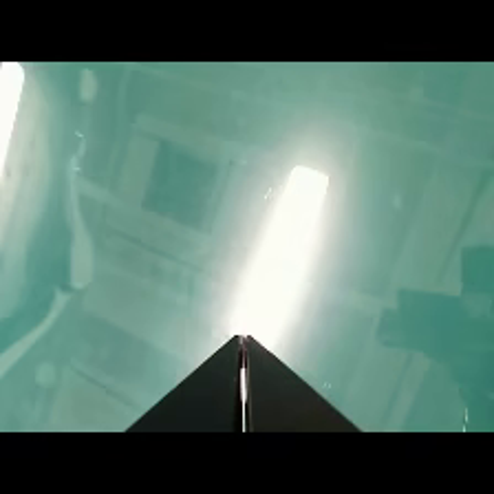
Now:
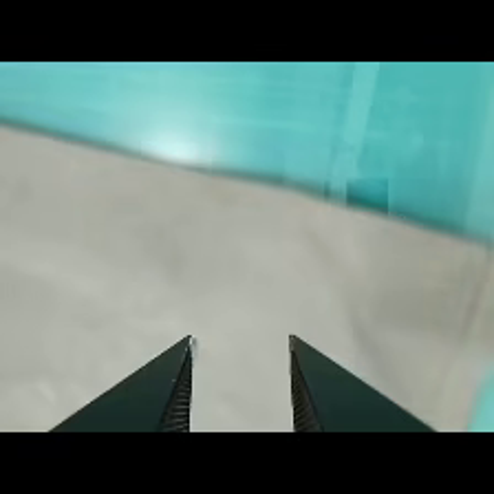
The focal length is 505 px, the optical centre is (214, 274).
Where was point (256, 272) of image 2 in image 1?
out of view
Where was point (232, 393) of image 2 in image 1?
out of view
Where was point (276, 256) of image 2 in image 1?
out of view
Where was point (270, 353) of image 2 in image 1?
out of view
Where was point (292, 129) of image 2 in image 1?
out of view
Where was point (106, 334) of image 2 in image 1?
[382, 149]
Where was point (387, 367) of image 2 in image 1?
out of view
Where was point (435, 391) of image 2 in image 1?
out of view
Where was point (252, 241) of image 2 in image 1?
out of view
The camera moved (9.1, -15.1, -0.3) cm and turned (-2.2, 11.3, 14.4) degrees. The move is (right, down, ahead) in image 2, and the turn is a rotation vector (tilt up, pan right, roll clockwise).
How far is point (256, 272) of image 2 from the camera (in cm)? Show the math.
In image 1: out of view, so can't triangulate
Depth ≈ 31.1 cm
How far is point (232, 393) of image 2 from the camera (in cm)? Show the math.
In image 1: out of view, so can't triangulate
Depth ≈ 33.1 cm
